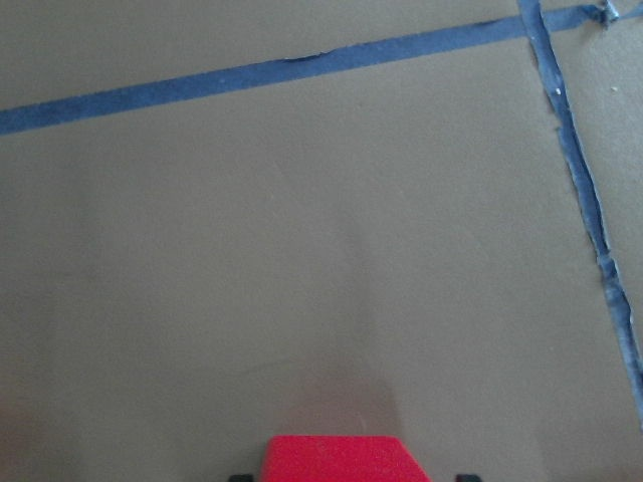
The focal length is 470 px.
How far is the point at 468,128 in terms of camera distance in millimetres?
193

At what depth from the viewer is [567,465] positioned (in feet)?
0.582

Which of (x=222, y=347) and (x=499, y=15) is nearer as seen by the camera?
(x=222, y=347)

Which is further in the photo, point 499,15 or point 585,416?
point 499,15

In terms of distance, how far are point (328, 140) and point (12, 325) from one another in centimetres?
13.9

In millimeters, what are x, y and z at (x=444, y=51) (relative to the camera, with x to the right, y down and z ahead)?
(52, -81, 197)

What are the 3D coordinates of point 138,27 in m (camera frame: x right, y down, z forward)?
(-0.075, -0.089, 0.191)

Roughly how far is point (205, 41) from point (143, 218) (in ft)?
0.253

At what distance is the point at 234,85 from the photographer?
7.48 inches

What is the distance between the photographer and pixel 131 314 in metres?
0.176

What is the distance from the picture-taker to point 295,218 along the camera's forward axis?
184 millimetres

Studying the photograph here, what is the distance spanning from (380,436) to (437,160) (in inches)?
4.34

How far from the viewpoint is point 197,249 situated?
0.592 feet

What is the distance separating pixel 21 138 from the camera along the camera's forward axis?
0.599ft

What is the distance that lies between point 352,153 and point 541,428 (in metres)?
0.130

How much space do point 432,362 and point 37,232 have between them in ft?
0.522

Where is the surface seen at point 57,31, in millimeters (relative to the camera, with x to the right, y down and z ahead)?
(-107, -86, 189)

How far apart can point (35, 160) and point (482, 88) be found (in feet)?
0.598

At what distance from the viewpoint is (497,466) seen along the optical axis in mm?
176

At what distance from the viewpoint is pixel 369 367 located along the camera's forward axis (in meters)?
0.178
